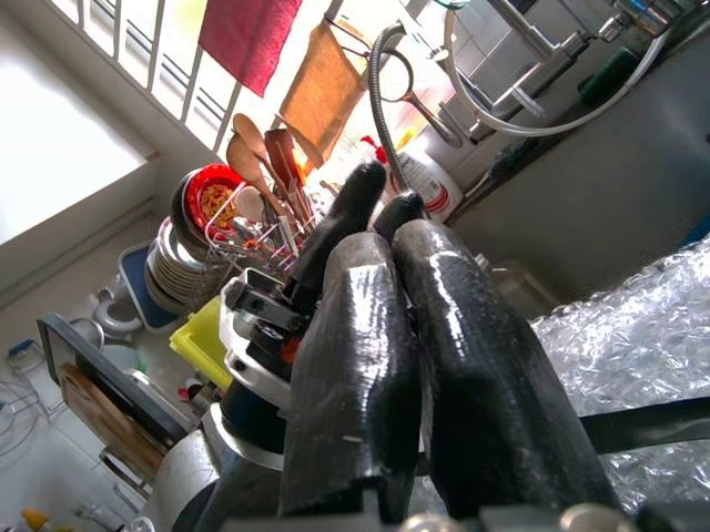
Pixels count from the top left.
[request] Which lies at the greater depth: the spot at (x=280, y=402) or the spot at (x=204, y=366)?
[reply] The spot at (x=204, y=366).
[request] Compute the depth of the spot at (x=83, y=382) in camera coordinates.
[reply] Approx. 64.6 centimeters.
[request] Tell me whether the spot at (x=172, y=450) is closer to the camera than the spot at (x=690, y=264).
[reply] No.
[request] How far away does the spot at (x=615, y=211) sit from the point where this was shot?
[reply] Approx. 53.2 centimeters.
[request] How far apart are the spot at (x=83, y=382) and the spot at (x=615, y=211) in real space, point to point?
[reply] Approx. 77.4 centimeters.
